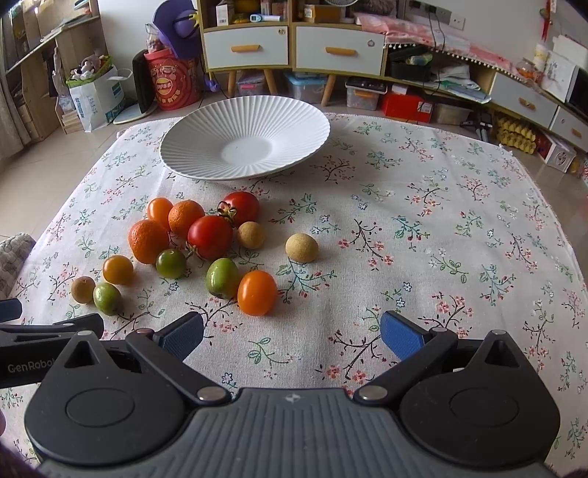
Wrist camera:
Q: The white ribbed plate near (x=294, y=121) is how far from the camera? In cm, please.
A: It's about 33.9 cm away.
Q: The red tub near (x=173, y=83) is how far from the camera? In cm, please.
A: It's about 106.0 cm away.
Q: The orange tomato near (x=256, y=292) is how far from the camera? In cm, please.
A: It's about 19.5 cm away.
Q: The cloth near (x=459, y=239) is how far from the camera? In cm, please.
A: It's about 25.1 cm away.
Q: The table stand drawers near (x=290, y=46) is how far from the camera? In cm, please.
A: It's about 88.4 cm away.
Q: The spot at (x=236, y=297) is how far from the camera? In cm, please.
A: It's about 22.0 cm away.
